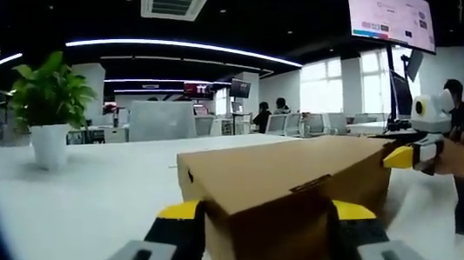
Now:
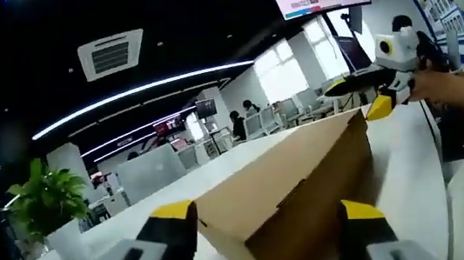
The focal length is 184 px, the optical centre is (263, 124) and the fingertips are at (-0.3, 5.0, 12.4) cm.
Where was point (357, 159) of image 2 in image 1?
[375, 188]
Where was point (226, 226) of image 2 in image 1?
[215, 188]
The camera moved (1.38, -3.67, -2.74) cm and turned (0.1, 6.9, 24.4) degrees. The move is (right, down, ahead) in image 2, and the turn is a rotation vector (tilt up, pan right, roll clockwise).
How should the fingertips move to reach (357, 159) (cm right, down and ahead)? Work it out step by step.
In image 1: (375, 188)
Lens distortion: too large to triangulate
Depth by eye ≈ 26.0 cm
Right of the camera ≈ 14.8 cm
Down from the camera ≈ 5.6 cm
Offset = (right, down, depth) − fingertips = (14.8, 5.6, 26.0) − (-0.3, 5.0, 12.4) = (15.1, 0.6, 13.6) cm
Would closing now pinch that exact spot? no
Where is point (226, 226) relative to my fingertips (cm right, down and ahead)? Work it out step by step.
In image 1: (215, 188)
Lens distortion: too large to triangulate
Depth by eye ≈ 14.1 cm
Right of the camera ≈ -3.2 cm
Down from the camera ≈ 9.0 cm
Offset = (right, down, depth) − fingertips = (-3.2, 9.0, 14.1) − (-0.3, 5.0, 12.4) = (-2.9, 4.0, 1.7) cm
Would closing now pinch that exact spot? no
